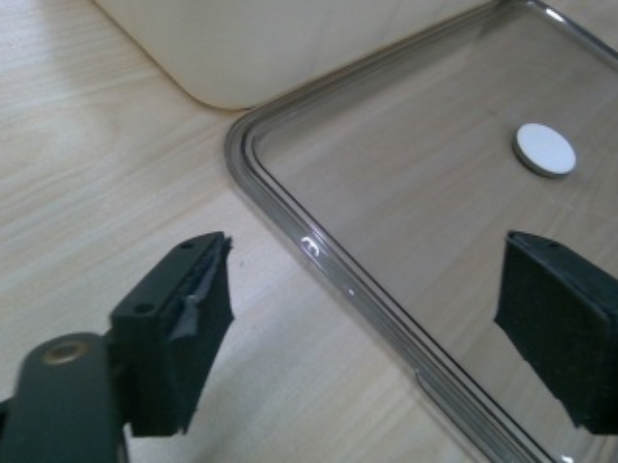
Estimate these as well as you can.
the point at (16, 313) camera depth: 136 mm
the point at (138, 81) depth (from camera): 195 mm
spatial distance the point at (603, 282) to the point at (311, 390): 98 mm
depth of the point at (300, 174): 187 mm
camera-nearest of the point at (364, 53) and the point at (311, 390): the point at (311, 390)
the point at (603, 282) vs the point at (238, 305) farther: the point at (238, 305)
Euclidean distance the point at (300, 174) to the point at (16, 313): 115 mm
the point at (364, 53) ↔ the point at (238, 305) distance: 157 mm
